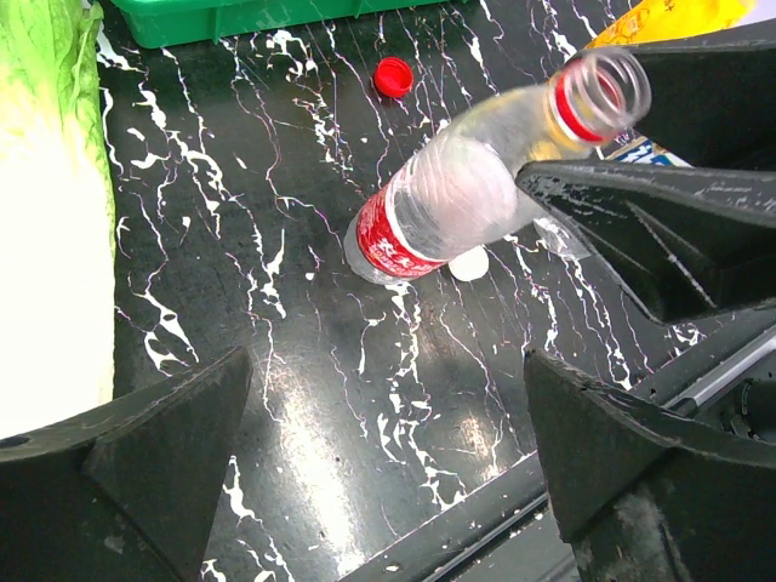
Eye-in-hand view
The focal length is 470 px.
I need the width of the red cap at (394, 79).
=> about 1.3 inches
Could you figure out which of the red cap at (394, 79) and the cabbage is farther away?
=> the red cap
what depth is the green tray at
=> about 12.1 inches
